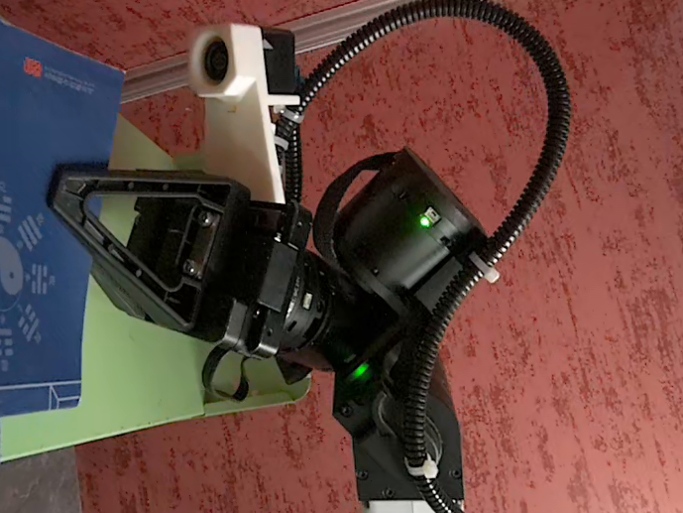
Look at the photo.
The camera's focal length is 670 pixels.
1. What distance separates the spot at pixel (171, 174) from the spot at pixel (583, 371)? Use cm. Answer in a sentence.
The distance separating the spot at pixel (171, 174) and the spot at pixel (583, 371) is roughly 69.0 cm.
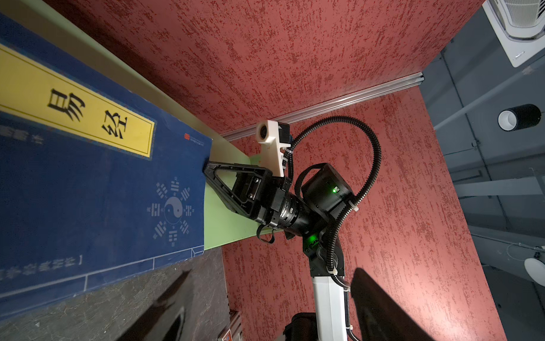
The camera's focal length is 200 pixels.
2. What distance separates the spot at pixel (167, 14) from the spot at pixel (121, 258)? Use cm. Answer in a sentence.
The distance separating the spot at pixel (167, 14) and the spot at pixel (121, 258) is roughly 40.7 cm.
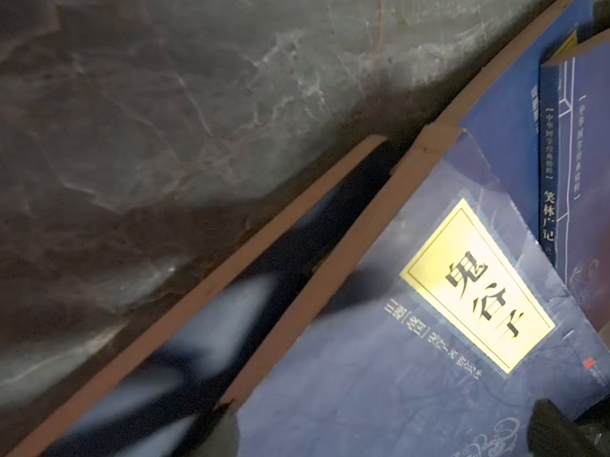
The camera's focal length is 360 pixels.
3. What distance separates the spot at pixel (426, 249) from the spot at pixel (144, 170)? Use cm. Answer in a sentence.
The distance separating the spot at pixel (426, 249) and the spot at pixel (144, 170) is roughly 7.8 cm.
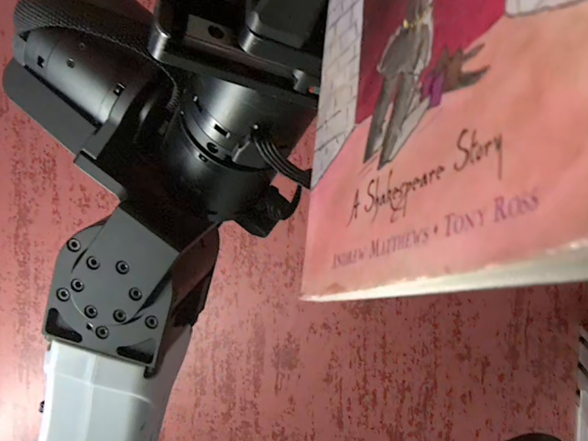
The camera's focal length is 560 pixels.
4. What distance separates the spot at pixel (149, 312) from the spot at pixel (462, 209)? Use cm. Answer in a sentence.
The distance separating the spot at pixel (149, 312) and the spot at pixel (462, 209) is roughly 23.5 cm.
